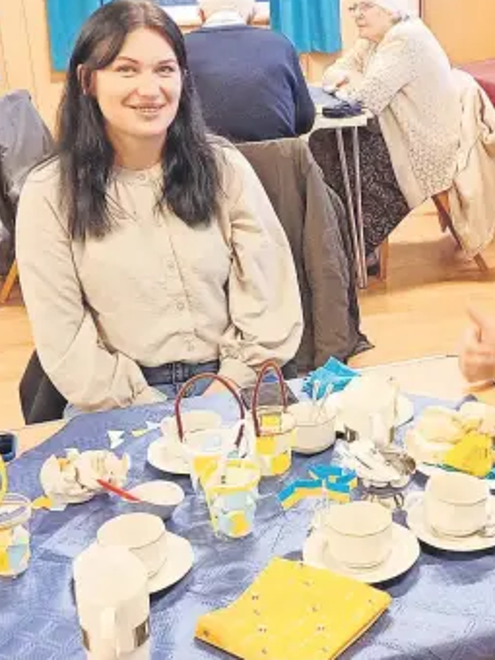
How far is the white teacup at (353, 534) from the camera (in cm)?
126.3
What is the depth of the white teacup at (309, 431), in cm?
155.4
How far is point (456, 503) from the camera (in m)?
1.306
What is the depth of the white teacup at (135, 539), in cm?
128.2
